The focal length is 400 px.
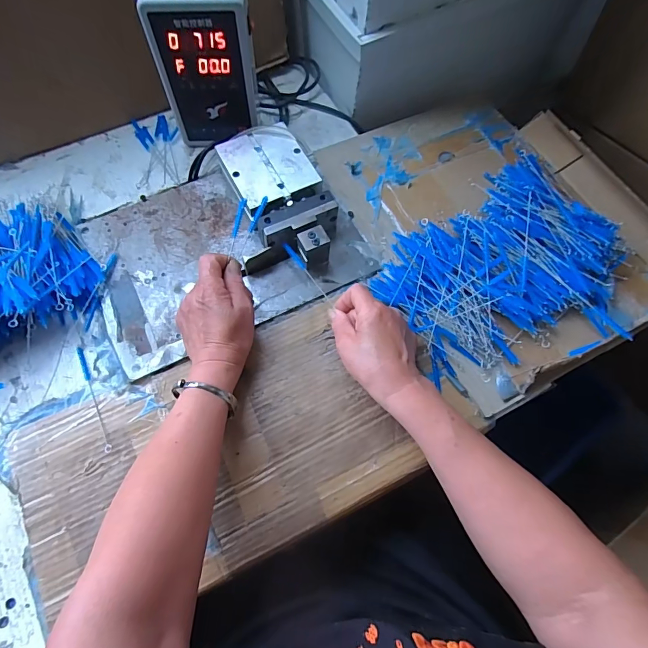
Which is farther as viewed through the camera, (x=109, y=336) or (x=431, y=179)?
(x=431, y=179)

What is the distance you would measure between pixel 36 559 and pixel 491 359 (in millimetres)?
493

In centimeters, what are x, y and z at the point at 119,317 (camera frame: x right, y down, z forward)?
(-23.4, -0.7, 44.2)

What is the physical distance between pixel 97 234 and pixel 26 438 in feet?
0.82

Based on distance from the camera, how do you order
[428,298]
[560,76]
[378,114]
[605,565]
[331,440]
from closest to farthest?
1. [605,565]
2. [331,440]
3. [428,298]
4. [378,114]
5. [560,76]

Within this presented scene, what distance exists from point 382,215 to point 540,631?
44.5cm

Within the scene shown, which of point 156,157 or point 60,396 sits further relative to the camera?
point 156,157

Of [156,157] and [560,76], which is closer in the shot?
[156,157]

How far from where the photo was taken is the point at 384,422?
0.42m

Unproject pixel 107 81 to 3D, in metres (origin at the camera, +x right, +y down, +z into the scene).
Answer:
(-0.292, -0.326, 0.534)

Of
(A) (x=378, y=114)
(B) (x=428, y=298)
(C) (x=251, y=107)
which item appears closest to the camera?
(B) (x=428, y=298)

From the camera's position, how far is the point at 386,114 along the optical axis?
59.4 centimetres

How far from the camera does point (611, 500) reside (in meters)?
0.83

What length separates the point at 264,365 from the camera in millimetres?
434

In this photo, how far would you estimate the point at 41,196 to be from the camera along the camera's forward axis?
501 millimetres

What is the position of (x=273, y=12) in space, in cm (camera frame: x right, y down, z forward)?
(-7.2, -42.9, 56.4)

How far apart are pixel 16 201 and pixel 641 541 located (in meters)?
1.11

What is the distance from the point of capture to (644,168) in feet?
2.18

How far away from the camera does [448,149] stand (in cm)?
58.1

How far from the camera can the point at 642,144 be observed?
0.67 m

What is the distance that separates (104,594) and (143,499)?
2.39 inches

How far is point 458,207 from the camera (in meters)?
0.54

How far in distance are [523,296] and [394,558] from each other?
33.0 centimetres
